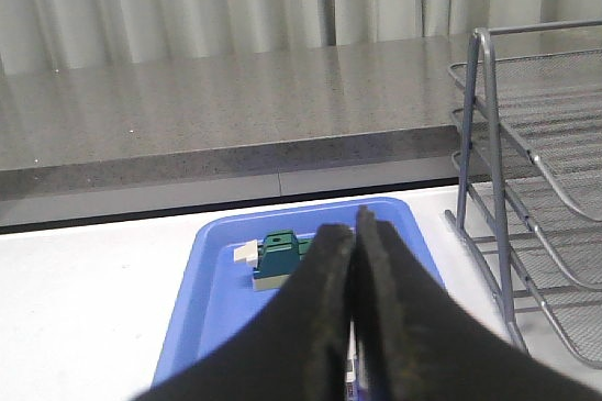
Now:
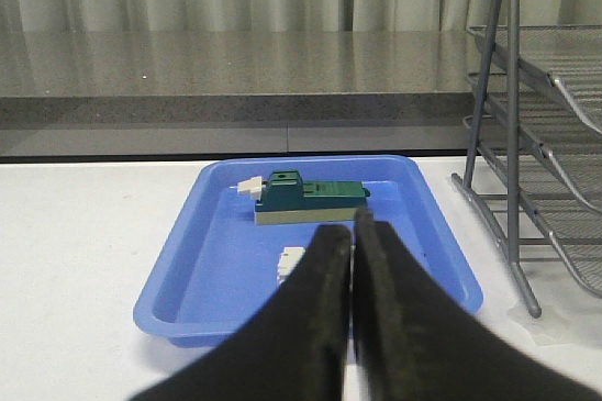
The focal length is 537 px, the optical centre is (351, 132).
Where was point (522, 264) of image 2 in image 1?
[518, 318]
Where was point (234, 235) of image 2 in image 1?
[235, 306]
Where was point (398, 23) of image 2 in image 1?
[381, 30]
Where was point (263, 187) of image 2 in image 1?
[258, 252]
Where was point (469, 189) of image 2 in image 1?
[462, 231]
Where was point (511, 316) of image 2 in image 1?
hidden
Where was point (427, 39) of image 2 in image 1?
[412, 50]
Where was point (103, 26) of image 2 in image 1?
[86, 62]
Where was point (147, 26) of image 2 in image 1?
[130, 58]
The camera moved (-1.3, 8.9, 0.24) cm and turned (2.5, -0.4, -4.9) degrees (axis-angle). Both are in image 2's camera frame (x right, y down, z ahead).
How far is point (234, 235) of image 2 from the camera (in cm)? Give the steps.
Match in image 1: (235, 306)
Lens distortion: small
Without the rotation = (235, 306) rotated by (-2.5, 0.4, 4.9) degrees = (222, 321)
Shift in y = 321 − 235 = 86 px
Pixels from centre = 321 − 132 = 189 px
Depth = (focal length × move down − pixels from centre × move ahead) ÷ shift = (537 × 8.9 − 189 × 0.24) ÷ 86 = (4779.3 − 45.36) ÷ 86 = 4733.94 ÷ 86 = 55.0 cm
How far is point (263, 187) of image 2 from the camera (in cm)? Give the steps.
Match in image 1: (258, 252)
Lens distortion: small
Without the rotation = (258, 252) rotated by (-2.5, 0.4, 4.9) degrees = (250, 268)
Shift in y = 268 − 187 = 81 px
Pixels from centre = 268 − 132 = 136 px
Depth = (focal length × move down − pixels from centre × move ahead) ÷ shift = (537 × 8.9 − 136 × 0.24) ÷ 81 = (4779.3 − 32.64) ÷ 81 = 4746.66 ÷ 81 = 58.6 cm
